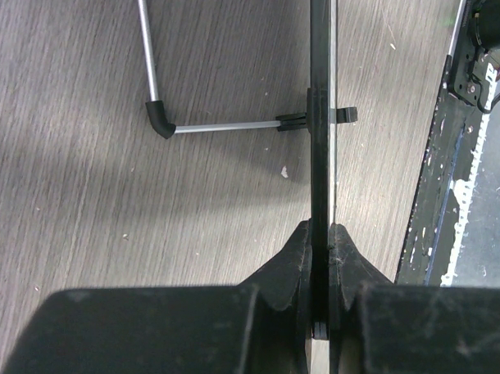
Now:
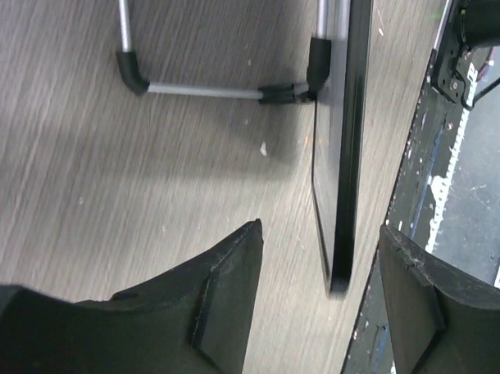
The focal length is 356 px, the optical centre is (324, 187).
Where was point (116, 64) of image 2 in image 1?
[147, 112]
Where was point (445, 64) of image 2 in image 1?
[461, 68]
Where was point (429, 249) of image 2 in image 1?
[455, 251]
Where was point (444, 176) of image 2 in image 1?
[467, 179]
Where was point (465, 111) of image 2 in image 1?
[484, 114]
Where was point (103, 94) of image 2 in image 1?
[138, 139]
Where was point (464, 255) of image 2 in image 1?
[493, 255]
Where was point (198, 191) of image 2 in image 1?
[226, 216]
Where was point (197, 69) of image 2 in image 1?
[218, 107]
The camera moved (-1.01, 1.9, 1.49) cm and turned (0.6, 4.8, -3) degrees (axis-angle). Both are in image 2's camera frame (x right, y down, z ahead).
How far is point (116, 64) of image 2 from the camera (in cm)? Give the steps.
Match in image 1: (147, 112)
Lens distortion: small
With the camera's turn undone = (147, 112) rotated by (-0.6, -4.8, 3) degrees = (113, 102)
Parallax in y = 102 - 64 = 38 px
Pixels from centre = 102 - 187 = -85 px
Depth = (focal length * move down - pixels from centre * move ahead) / parallax = (356 * 1.9 - (-85) * 1.49) / 38 = (676.4 - (-126.65)) / 38 = 803.05 / 38 = 21.1 cm
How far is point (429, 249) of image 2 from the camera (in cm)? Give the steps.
Match in image 1: (455, 251)
Lens distortion: small
With the camera's turn undone = (455, 251) rotated by (-0.6, -4.8, 3) degrees = (419, 259)
Parallax in x = 419 - 429 = -10 px
Pixels from centre = 419 - 324 = 95 px
Depth = (focal length * move right - pixels from centre * move ahead) / parallax = (356 * (-1.01) - 95 * 1.49) / (-10) = (-359.56 - 141.55) / (-10) = -501.11 / (-10) = 50.1 cm
